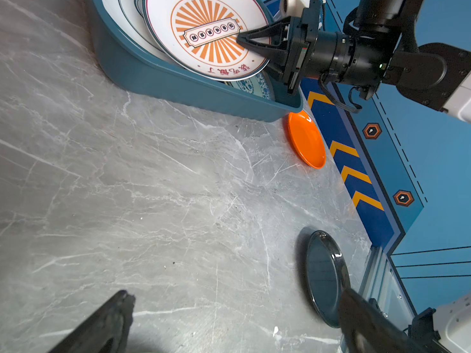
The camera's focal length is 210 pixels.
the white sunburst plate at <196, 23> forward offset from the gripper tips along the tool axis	11.4 in
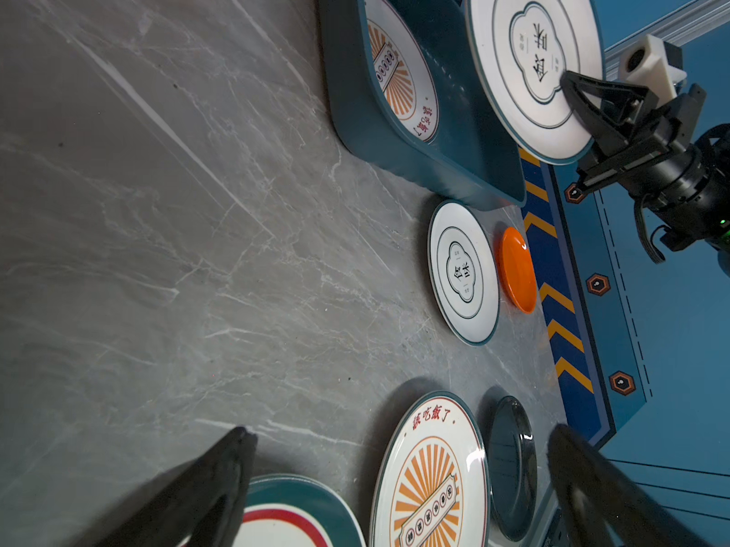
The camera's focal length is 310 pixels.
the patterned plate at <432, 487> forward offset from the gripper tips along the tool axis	4.3 in
